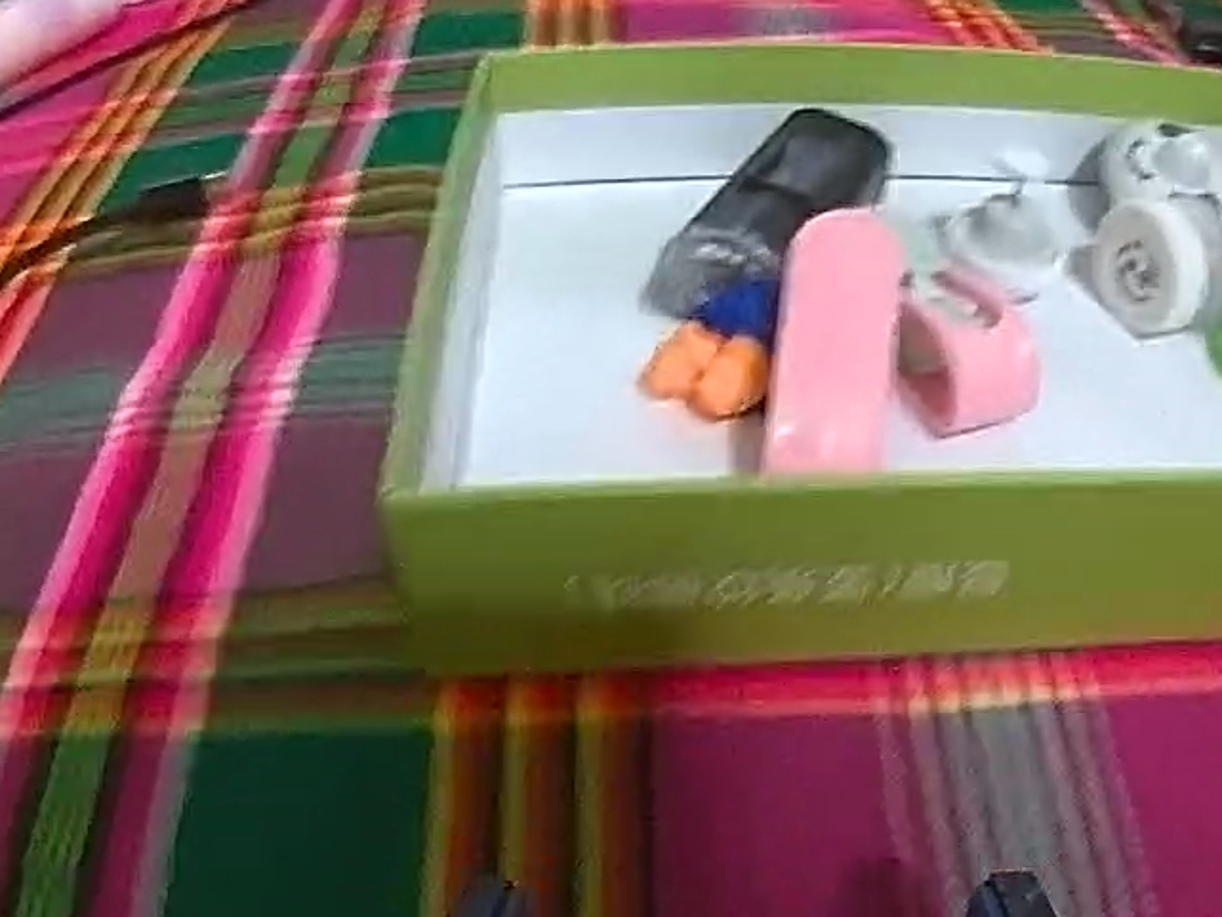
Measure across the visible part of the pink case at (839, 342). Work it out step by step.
True size ~ 1.8 cm
Opposite edges: (777, 336), (895, 349)
Size in pixels = sqrt((895 - 777)**2 + (349 - 336)**2) = 119 px
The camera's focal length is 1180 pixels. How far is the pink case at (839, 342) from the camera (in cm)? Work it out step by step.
Distance from the camera = focal length * true size / size in pixels = 1180 * 1.8 / 119 = 17.8 cm
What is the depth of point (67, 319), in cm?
22.7
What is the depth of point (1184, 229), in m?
0.207
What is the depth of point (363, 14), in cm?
34.5
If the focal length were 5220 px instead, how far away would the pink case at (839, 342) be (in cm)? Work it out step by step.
Distance from the camera = focal length * true size / size in pixels = 5220 * 1.8 / 119 = 79.0 cm
